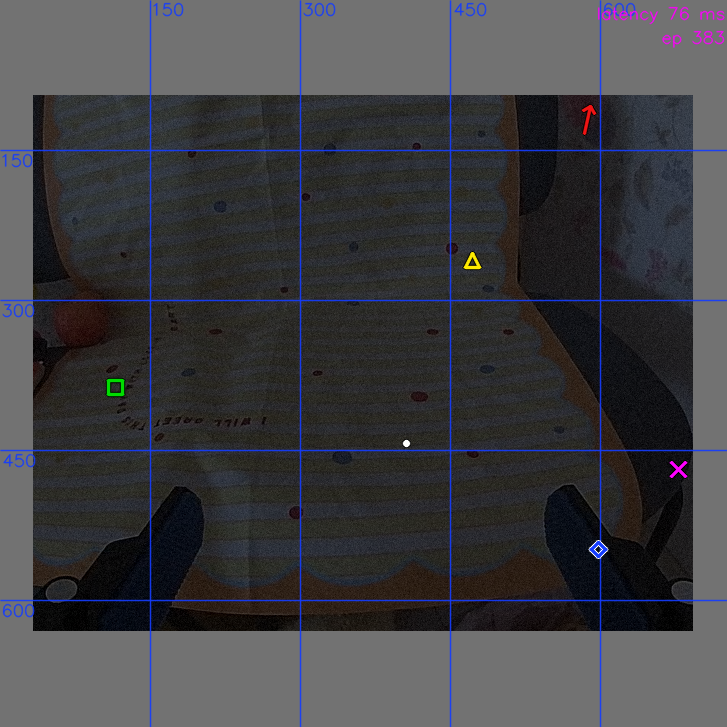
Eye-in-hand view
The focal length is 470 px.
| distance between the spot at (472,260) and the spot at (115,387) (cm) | 44.2 |
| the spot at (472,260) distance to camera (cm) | 56.9 |
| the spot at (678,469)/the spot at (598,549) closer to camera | spot at (598,549) |
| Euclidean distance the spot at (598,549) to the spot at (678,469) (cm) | 33.3 |
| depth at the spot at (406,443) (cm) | 36.7 |
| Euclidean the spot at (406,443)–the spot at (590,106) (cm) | 68.3 |
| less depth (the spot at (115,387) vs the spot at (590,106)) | spot at (115,387) |
